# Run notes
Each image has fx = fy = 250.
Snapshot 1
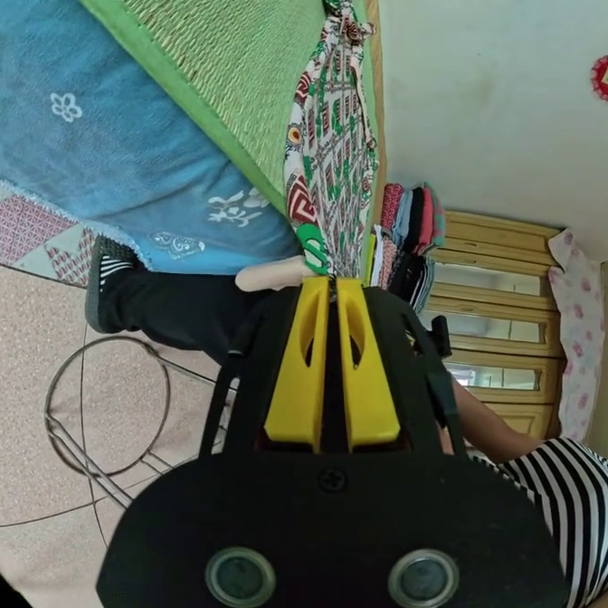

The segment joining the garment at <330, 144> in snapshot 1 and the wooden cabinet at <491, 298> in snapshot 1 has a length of 187 cm.
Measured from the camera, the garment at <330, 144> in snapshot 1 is 36 cm away.
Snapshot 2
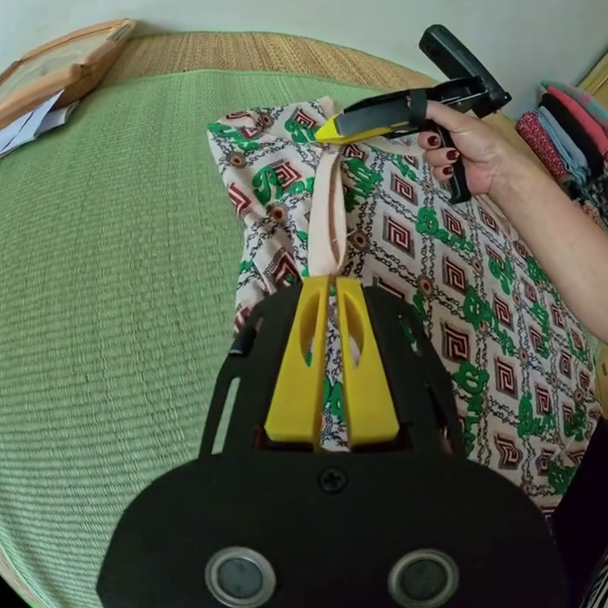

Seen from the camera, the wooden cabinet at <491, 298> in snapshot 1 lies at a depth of 159 cm.
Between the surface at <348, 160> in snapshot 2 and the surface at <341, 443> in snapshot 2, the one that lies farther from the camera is the surface at <348, 160> in snapshot 2.
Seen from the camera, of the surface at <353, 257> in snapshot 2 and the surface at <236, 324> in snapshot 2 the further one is the surface at <353, 257> in snapshot 2.
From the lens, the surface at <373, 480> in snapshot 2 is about 5 cm away.
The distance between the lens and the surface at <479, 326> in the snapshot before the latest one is 162 cm.
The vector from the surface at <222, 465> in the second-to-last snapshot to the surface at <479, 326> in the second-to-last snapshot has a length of 207 cm.
